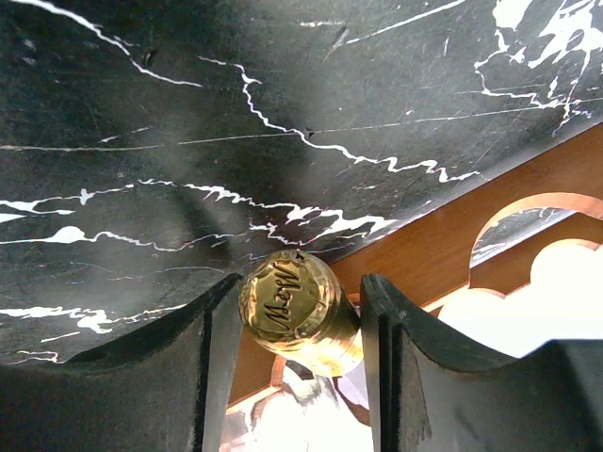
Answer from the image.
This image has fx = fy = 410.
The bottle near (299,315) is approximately 1.1 in in width.
